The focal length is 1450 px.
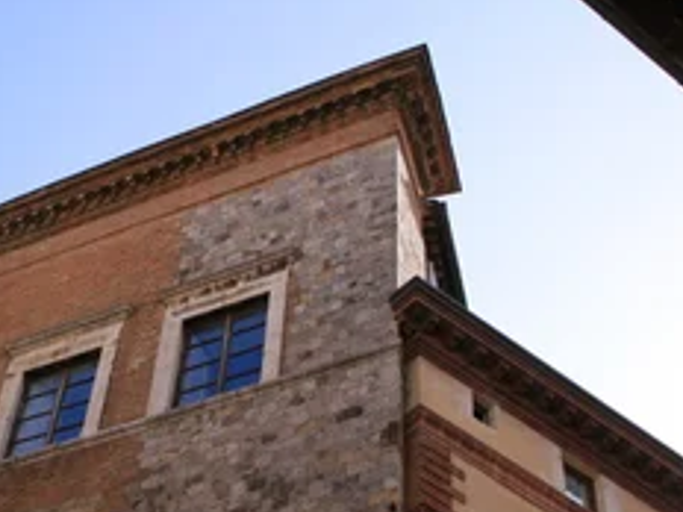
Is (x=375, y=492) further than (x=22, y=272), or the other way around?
(x=22, y=272)

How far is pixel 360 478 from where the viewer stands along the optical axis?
13407 mm

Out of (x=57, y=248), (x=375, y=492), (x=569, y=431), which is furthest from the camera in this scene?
(x=57, y=248)

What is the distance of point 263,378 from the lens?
14.9 m

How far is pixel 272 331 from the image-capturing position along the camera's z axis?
15.4 metres

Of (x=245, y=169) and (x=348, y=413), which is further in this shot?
(x=245, y=169)

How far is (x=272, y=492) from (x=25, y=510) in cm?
305

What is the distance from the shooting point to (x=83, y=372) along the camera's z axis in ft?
54.5

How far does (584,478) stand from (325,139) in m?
4.99

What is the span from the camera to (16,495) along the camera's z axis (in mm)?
15363

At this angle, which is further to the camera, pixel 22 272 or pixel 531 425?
pixel 22 272

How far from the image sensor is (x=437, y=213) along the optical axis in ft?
59.4

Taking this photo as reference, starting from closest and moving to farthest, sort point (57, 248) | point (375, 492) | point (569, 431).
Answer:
1. point (375, 492)
2. point (569, 431)
3. point (57, 248)

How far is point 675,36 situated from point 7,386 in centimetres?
871

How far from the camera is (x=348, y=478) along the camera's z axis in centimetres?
1347

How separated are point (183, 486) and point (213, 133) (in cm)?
541

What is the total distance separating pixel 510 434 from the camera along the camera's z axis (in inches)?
583

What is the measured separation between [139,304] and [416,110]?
159 inches

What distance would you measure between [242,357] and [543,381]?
3153mm

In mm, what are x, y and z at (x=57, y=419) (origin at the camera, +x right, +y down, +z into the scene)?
(-3213, 1850, 16212)

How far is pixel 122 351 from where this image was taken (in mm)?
16338

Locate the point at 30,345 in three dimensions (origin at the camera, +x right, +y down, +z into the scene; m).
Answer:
(-3.74, 1.08, 17.20)

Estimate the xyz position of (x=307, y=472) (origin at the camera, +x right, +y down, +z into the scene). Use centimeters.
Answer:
(-33, 204, 1376)
